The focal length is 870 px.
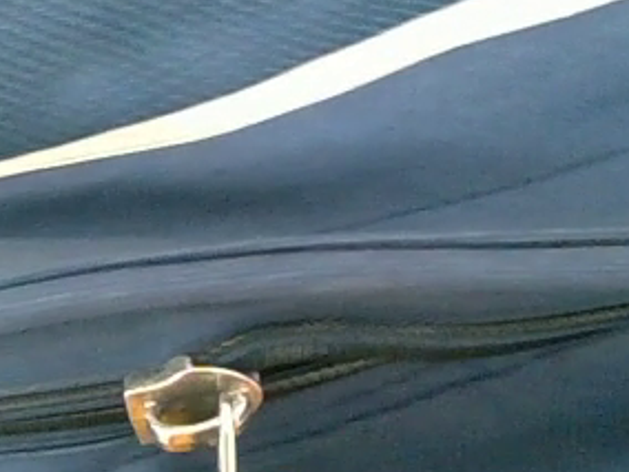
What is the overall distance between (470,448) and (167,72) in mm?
70

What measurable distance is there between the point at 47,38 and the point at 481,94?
2.60 inches

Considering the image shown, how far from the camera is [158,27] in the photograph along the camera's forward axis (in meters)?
0.131

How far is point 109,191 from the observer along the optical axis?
11.7 cm

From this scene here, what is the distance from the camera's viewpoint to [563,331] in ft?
0.399

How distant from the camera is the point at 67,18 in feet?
0.431

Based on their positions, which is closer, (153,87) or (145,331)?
(145,331)

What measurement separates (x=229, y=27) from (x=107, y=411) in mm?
59

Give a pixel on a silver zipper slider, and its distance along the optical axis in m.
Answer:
[189,404], 0.103 m

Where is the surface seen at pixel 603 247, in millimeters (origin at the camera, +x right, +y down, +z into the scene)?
(36, 1, 112)

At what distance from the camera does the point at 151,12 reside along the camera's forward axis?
0.131 metres

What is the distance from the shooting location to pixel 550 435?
12.7 cm

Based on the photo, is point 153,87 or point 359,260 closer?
point 359,260

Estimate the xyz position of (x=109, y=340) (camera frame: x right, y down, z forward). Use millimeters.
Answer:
(-26, 13, 107)

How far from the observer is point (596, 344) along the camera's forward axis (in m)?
0.126

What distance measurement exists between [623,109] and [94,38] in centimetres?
7.7

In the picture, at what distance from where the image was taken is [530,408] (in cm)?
12.6
